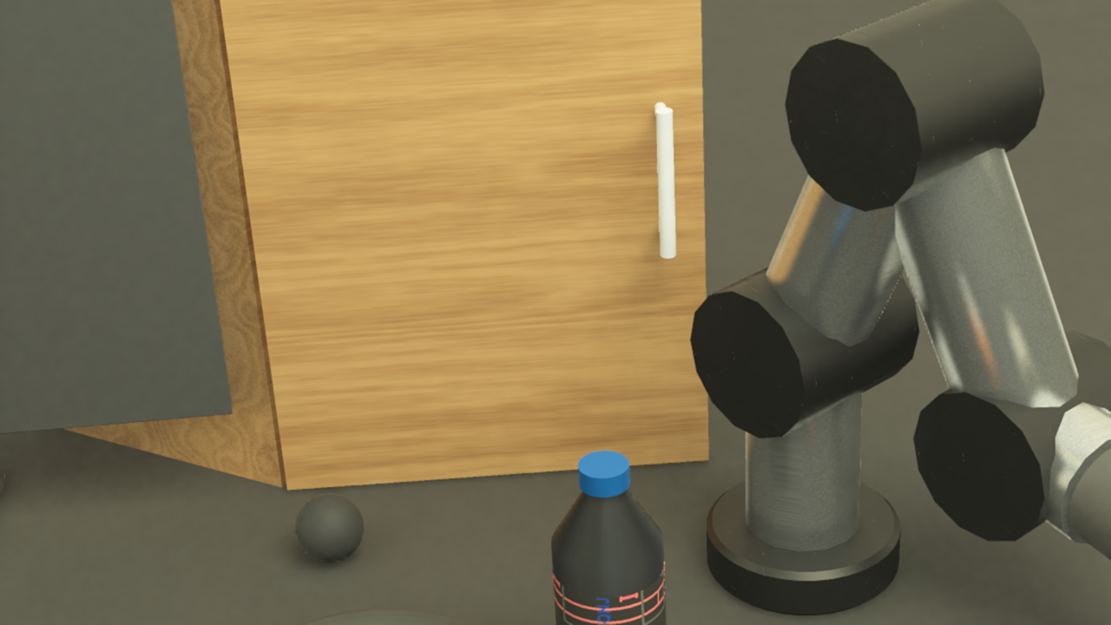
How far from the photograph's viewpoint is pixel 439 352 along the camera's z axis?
1400 millimetres

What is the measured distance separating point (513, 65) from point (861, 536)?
15.38 inches

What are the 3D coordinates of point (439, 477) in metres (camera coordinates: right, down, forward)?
(-0.086, 0.123, 1.449)

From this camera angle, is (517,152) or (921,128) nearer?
(921,128)

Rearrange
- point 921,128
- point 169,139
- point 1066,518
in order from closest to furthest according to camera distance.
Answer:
1. point 921,128
2. point 1066,518
3. point 169,139

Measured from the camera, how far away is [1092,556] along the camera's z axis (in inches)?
52.20

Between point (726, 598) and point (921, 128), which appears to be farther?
point (726, 598)

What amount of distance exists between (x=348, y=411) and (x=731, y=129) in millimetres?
734

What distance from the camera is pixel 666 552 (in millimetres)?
1356

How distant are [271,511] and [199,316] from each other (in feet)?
0.539

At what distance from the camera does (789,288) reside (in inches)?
46.97

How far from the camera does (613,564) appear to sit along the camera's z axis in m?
1.129

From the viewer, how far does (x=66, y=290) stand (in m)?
1.340

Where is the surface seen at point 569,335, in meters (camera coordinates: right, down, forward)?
(0.010, 0.017, 1.398)

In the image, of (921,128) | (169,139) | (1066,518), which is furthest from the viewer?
(169,139)

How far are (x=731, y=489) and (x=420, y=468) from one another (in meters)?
0.238

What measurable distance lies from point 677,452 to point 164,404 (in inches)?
14.81

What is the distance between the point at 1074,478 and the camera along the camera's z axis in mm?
1148

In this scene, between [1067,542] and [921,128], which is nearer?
[921,128]

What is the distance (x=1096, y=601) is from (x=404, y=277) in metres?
0.518

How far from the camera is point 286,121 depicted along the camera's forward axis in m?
1.311

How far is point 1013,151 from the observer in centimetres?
193.2

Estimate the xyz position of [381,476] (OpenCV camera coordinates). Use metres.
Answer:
(-0.129, 0.122, 1.446)
